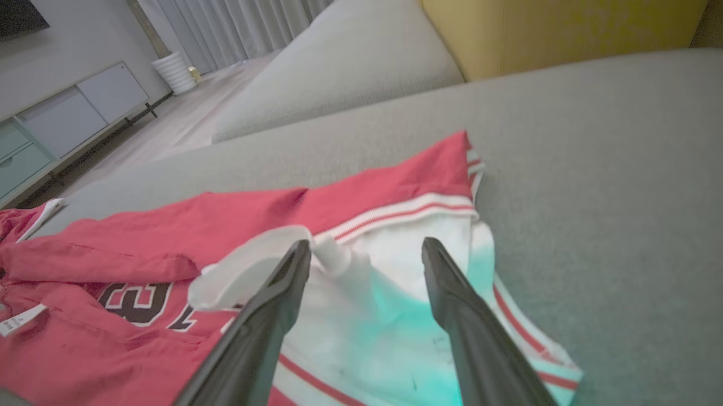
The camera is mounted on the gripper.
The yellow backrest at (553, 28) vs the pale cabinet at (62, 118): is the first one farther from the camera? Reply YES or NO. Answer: NO
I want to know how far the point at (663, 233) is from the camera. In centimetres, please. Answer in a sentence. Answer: From where the picture was taken, the point at (663, 233) is about 13.7 cm away.
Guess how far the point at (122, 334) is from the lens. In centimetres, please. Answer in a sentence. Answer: In camera coordinates, the point at (122, 334) has a depth of 16.1 cm.
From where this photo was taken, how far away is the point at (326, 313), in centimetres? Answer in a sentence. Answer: The distance between the lens and the point at (326, 313) is 12.4 cm.
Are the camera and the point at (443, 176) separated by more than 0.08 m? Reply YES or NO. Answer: YES
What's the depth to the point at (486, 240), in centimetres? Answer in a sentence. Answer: Along the camera's viewing axis, the point at (486, 240) is 13.9 cm out.
